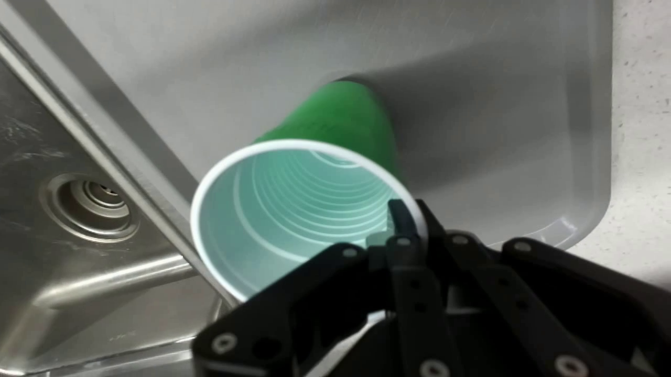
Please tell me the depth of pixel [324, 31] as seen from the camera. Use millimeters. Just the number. 227
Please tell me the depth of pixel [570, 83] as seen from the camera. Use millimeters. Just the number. 247
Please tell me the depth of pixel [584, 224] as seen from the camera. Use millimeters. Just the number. 309
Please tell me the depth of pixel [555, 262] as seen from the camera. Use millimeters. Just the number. 110
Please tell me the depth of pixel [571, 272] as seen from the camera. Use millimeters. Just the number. 106
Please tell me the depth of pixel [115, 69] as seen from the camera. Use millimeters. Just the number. 239
